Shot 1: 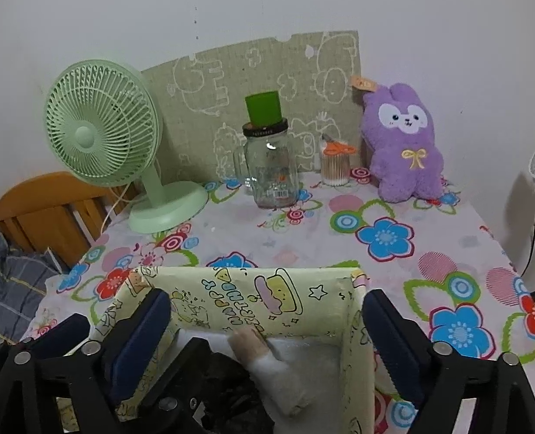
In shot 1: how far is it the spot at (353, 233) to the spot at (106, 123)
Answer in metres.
0.381
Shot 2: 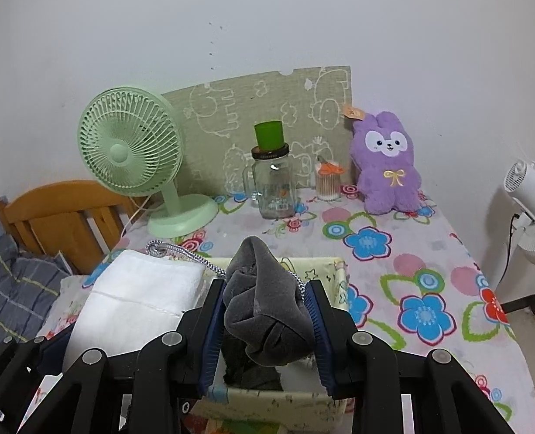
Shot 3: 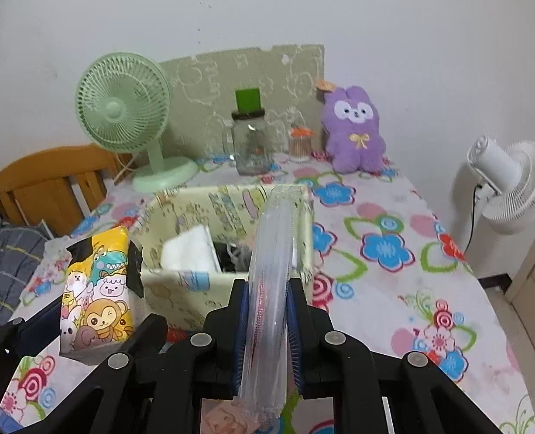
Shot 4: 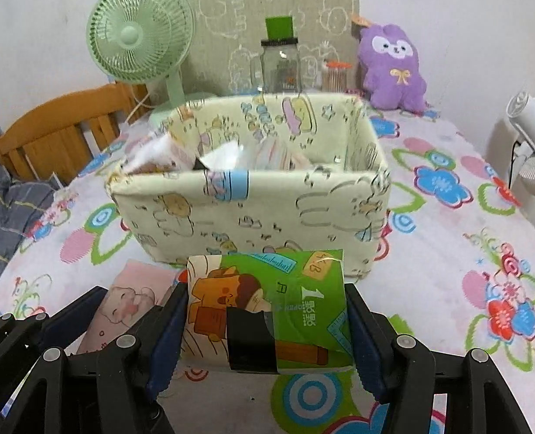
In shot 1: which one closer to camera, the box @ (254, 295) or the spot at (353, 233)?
box @ (254, 295)
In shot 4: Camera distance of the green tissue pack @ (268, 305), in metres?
0.099
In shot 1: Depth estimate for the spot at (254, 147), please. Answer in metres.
0.399
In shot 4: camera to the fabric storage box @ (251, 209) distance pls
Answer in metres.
0.166
